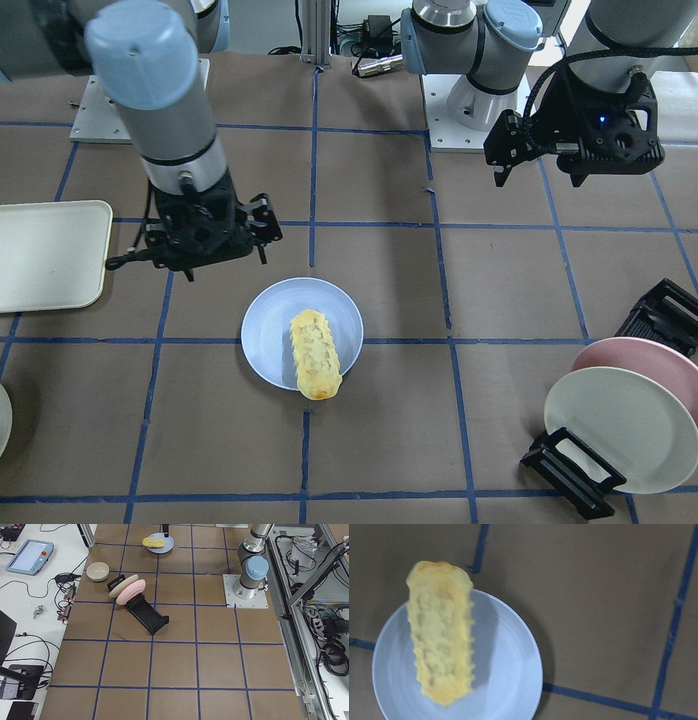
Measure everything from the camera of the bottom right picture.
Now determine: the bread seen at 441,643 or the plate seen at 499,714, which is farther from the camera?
The plate is the farther one.
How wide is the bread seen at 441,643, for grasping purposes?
Best guess: 6.3 centimetres.
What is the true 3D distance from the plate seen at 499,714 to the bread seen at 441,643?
It comes to 11.2 centimetres.
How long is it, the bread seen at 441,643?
I'd say 15.3 centimetres.
